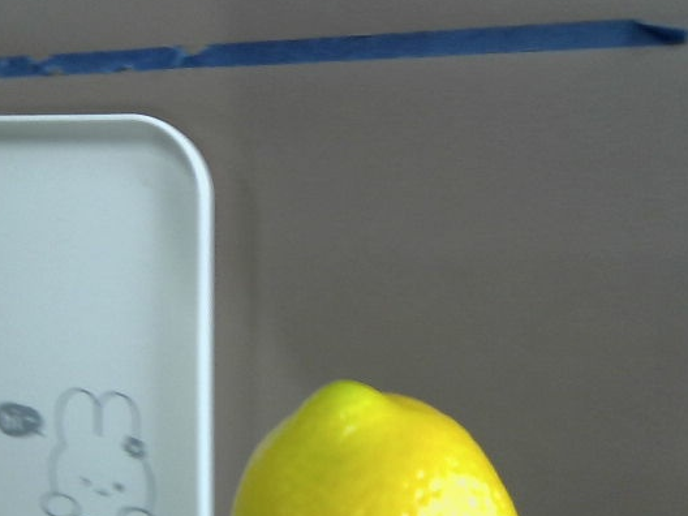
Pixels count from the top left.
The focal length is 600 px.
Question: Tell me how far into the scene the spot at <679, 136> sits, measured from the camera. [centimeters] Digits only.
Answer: 21.9

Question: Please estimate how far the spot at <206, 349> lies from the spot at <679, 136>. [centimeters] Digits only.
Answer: 20.0

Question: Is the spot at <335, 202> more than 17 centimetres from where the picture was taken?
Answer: Yes.

